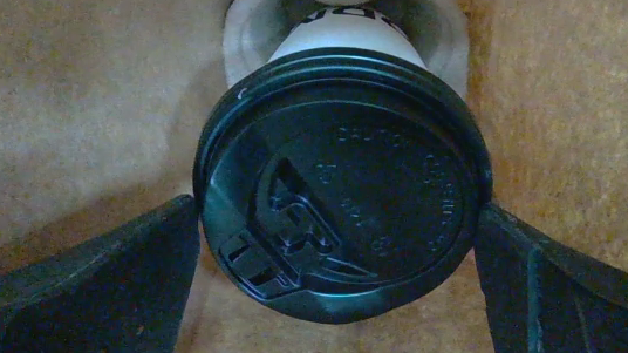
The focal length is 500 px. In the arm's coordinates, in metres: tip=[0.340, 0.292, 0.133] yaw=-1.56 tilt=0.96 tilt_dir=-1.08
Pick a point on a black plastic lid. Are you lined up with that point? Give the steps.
Black plastic lid: at (343, 168)
Going straight down, the gripper lands at: (334, 209)
Gap right in the image ≈ -0.005 m
Gap up in the image ≈ 0.019 m
Image right, in the arm's axes = (cos(yaw), sin(yaw)) = (cos(-1.56), sin(-1.56)) = (0.011, -1.000)
Image up, in the arm's axes = (-sin(yaw), cos(yaw)) = (1.000, 0.011)
Move = gap right × image right + gap up × image up = -0.005 × (0.011, -1.000) + 0.019 × (1.000, 0.011) = (0.019, 0.005) m
New position = tip + move = (0.340, 0.292) + (0.019, 0.005) = (0.359, 0.297) m
Distance to move = √(0.019² + 0.005²) = 0.01965 m
Lined up (within 0.02 m)? 0.01965 < 0.02, so yes
